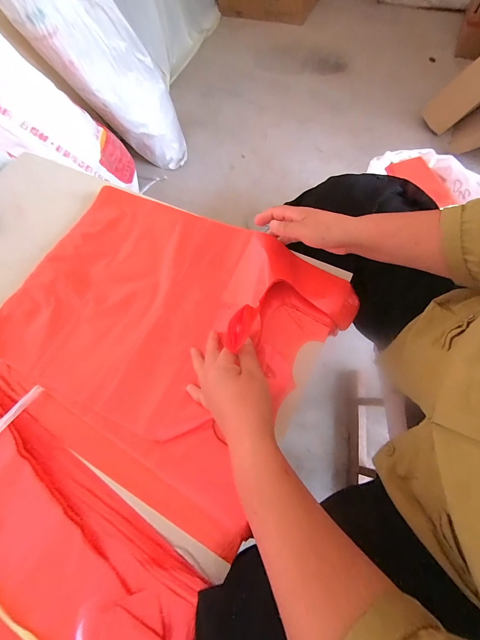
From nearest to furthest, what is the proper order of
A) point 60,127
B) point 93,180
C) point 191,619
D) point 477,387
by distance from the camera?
point 477,387
point 191,619
point 93,180
point 60,127

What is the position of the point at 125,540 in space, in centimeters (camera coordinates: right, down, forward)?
(-12.7, 24.6, 35.3)

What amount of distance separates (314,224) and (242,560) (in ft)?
1.37

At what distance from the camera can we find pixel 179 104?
1.20 metres

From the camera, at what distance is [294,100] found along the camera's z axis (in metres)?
1.29

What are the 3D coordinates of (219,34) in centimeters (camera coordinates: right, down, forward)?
(-10.0, -146.7, 127.6)

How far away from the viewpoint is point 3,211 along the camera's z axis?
0.57m

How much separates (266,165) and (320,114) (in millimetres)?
450

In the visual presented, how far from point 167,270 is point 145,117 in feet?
2.68

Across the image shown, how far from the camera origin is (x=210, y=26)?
1.38 meters

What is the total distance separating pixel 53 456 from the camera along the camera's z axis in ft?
1.29

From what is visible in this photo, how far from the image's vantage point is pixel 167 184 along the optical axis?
1.10 m

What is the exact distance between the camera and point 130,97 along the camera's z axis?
2.898 ft

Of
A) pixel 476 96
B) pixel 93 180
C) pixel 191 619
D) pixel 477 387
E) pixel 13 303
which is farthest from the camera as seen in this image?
pixel 476 96

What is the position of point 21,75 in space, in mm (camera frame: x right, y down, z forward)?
(-529, -604, 652)

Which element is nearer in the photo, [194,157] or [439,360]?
[439,360]

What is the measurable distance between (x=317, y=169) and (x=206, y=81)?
0.76 m

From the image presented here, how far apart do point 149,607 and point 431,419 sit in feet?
1.15

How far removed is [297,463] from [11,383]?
0.62 m

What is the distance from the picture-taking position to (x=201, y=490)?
0.37 meters

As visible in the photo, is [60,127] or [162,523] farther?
[60,127]

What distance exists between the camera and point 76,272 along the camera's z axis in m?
0.48
